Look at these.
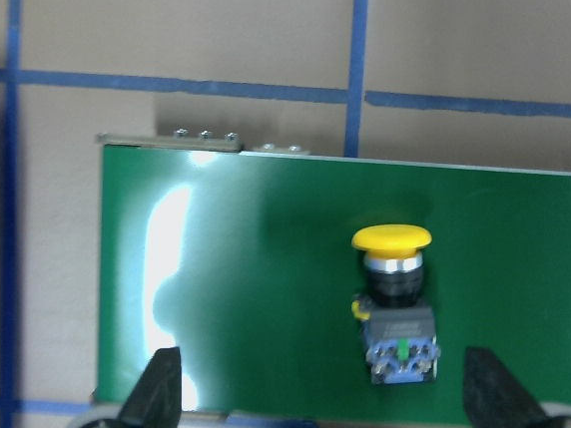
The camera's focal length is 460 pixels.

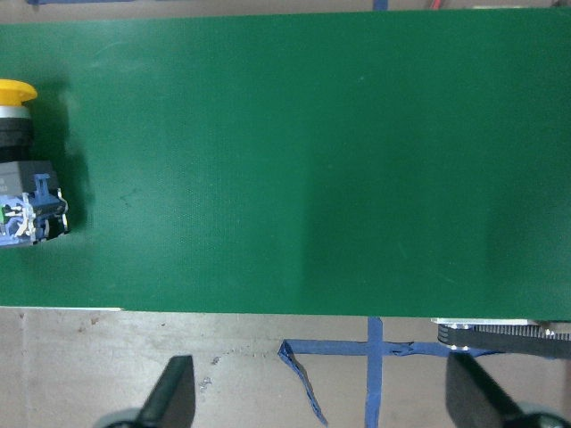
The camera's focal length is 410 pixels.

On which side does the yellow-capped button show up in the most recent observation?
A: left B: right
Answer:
A
